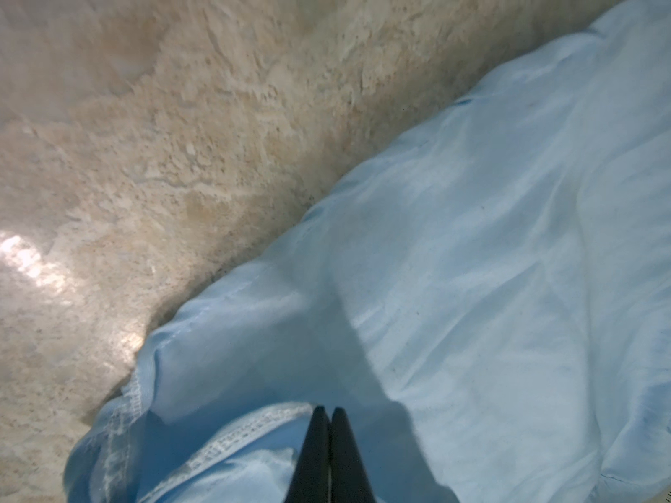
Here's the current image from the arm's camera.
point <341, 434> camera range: 3.1 inches
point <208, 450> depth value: 4.1 inches
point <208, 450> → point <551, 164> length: 7.5 inches
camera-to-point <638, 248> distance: 7.9 inches
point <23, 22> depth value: 2.7 inches
